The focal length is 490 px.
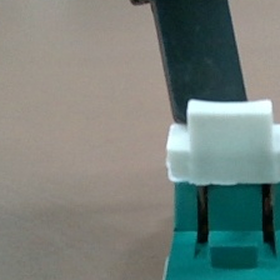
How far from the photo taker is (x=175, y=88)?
6.30 inches

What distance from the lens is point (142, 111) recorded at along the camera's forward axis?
32.2cm

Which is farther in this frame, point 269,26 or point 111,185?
point 269,26

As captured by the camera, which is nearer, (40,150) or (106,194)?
(106,194)

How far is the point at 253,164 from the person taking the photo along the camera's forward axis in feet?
0.482

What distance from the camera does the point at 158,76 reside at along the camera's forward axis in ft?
1.222

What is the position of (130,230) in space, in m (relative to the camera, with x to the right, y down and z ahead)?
(-0.004, 0.040, 0.217)

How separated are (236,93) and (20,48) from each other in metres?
0.345

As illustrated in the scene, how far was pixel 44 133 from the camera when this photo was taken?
31.2cm

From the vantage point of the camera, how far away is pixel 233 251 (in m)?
0.143

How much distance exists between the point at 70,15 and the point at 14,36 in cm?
7.7

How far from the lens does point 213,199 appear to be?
0.157 m

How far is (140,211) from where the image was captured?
228 mm

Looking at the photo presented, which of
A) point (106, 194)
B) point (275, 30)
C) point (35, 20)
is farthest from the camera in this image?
point (35, 20)

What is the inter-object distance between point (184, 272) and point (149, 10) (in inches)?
17.12

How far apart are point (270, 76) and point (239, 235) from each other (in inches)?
8.66

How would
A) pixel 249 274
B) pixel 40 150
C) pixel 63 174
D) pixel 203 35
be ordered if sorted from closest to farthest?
pixel 249 274 → pixel 203 35 → pixel 63 174 → pixel 40 150

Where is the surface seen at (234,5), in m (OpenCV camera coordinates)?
(0.102, -0.143, 0.523)

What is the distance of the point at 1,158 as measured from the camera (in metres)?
0.291

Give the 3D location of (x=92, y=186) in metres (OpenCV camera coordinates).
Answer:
(-0.024, 0.024, 0.252)

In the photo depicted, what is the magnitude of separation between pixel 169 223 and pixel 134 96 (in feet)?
0.473

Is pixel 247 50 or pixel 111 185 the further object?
pixel 247 50

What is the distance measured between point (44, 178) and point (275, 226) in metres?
0.146
